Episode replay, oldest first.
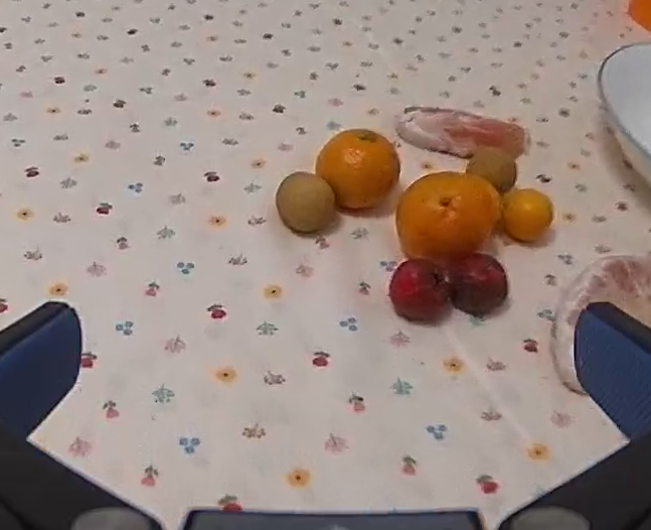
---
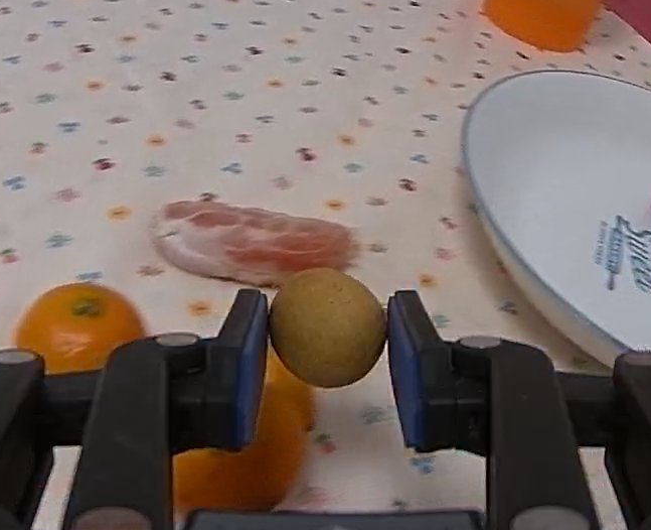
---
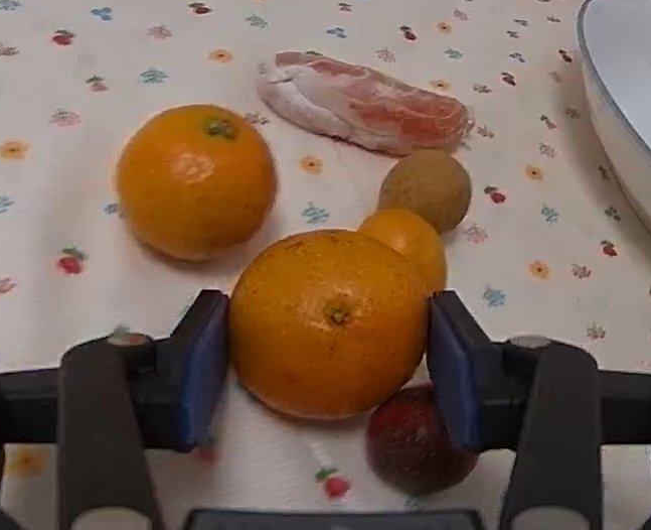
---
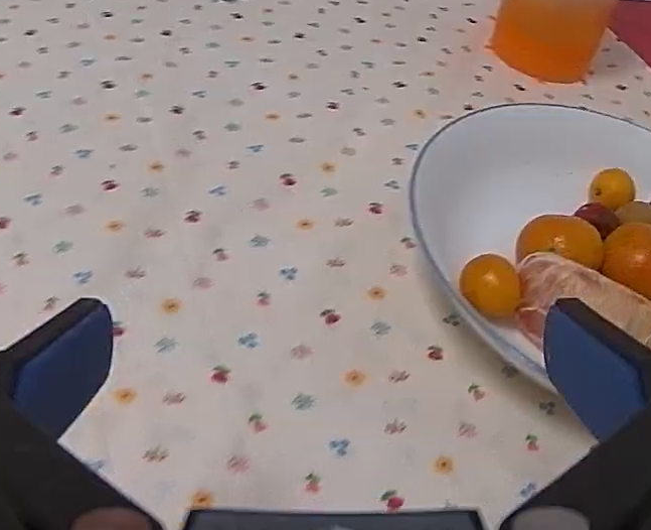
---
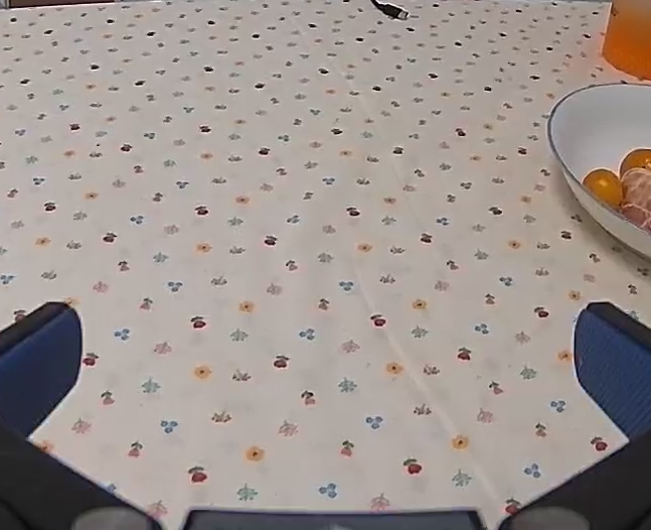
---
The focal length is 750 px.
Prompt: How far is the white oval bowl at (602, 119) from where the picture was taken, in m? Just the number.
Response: 0.502

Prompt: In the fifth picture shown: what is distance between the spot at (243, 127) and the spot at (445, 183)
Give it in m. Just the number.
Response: 0.140

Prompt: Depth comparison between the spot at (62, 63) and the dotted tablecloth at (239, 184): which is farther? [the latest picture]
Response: spot at (62, 63)

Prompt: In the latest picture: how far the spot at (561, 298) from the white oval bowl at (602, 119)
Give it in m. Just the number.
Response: 0.174

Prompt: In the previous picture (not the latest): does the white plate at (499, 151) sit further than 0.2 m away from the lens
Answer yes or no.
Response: Yes.

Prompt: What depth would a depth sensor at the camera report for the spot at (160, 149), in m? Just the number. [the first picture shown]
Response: 0.372

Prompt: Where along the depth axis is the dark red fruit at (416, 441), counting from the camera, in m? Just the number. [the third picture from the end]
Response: 0.157

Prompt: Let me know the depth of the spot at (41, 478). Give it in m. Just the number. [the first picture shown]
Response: 0.072

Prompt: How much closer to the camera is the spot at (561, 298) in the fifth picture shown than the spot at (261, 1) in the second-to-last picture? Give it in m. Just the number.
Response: 0.111

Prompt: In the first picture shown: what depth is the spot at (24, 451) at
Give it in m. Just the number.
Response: 0.076

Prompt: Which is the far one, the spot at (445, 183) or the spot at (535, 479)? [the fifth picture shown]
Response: spot at (445, 183)

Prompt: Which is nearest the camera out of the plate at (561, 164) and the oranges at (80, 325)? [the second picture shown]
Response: oranges

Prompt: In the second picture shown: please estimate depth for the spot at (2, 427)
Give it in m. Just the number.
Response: 0.081

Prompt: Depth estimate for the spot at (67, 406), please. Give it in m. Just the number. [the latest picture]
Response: 0.316

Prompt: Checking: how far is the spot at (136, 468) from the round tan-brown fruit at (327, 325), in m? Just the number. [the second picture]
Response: 0.076

